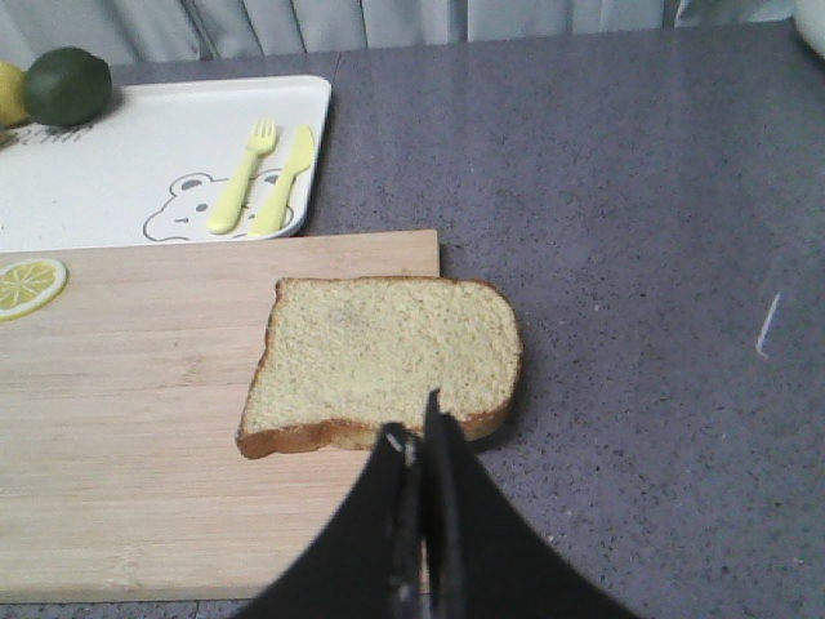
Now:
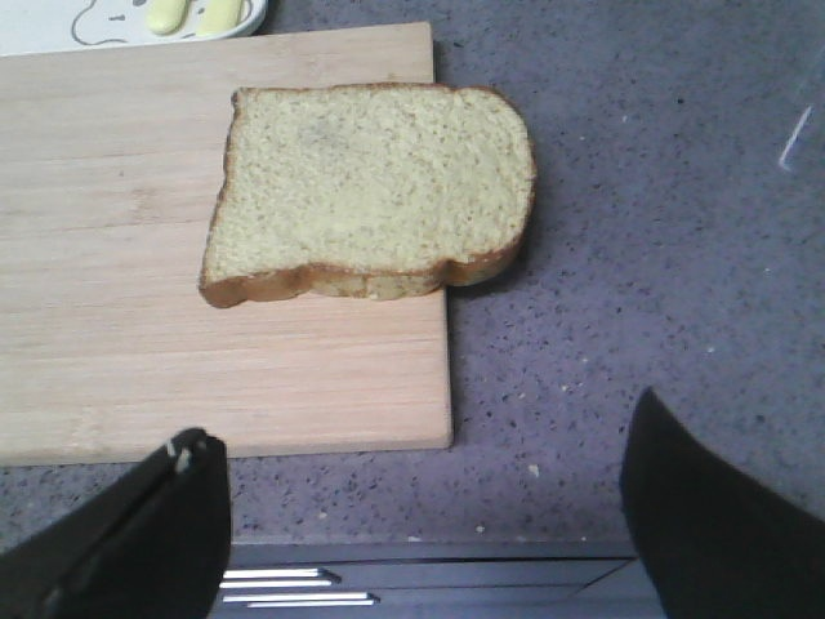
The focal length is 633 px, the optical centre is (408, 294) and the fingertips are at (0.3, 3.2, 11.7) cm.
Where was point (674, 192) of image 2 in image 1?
[641, 369]
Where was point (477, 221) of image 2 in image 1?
[473, 386]
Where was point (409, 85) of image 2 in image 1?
[418, 278]
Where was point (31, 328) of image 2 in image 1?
[84, 474]
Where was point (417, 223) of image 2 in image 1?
[423, 387]
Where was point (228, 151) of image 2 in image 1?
[270, 327]
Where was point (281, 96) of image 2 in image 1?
[316, 284]
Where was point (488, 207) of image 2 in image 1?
[482, 375]
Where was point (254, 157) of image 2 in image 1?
[291, 332]
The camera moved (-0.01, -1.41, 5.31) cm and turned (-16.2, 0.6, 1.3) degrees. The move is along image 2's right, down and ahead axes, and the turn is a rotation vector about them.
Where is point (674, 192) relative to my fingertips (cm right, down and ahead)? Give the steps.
In image 1: (641, 369)
Lens distortion: small
Without the rotation = (641, 369) rotated by (16.2, -0.6, -1.3) degrees = (635, 183)
Parallax in x = 635 - 674 = -39 px
Pixels from centre = 635 - 408 = 227 px
Depth = (focal length * move right - pixels from centre * move ahead) / parallax = (633 * (-0.01) - 227 * 5.31) / (-39) = (-6.33 - 1205.37) / (-39) = -1211.7 / (-39) = 31.1 cm
Right of the camera ≈ 12.9 cm
Down from the camera ≈ -5.0 cm
Offset = (right, down, depth) - fingertips = (12.9, -5.0, 31.1) - (0.3, 3.2, 11.7) = (12.6, -8.2, 19.4) cm
Is that point where the fingertips would close? no
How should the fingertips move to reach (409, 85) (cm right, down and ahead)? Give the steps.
In image 1: (418, 278)
Lens distortion: small
Without the rotation = (418, 278) rotated by (16.2, -0.6, -1.3) degrees = (409, 92)
Parallax in y = 92 - 85 = 7 px, too small to triangulate
Depth ≈ 30.8 cm
Right of the camera = (x - centre x) * depth / focal length = (409 - 408) * 30.8 / 633 = 0.0 cm
Down from the camera = (y - centre y) * depth / focal length = (85 - 294) * 30.8 / 633 = -10.2 cm
Offset = (right, down, depth) - fingertips = (0.0, -10.2, 30.8) - (0.3, 3.2, 11.7) = (-0.3, -13.4, 19.1) cm
Is that point where the fingertips would close? no
